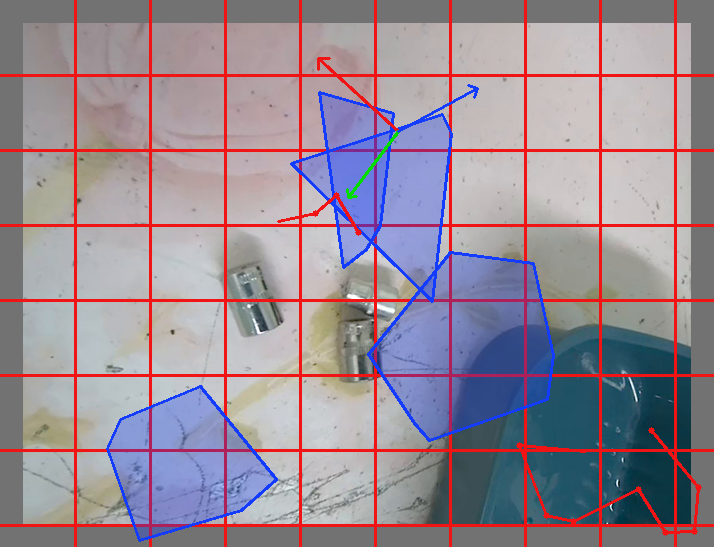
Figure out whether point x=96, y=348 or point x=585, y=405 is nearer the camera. point x=96, y=348
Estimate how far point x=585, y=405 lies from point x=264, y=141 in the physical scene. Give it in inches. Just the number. 9.0
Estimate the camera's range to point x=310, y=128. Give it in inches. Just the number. 8.9
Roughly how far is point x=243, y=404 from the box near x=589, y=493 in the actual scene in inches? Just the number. 8.8
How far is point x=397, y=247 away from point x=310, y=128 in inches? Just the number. 2.5
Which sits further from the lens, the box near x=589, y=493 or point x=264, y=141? box near x=589, y=493
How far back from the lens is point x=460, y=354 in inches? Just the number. 10.1
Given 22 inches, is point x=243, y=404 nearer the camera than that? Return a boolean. true
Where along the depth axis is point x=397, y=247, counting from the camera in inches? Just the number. 9.5
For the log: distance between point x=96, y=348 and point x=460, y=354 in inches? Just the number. 6.2
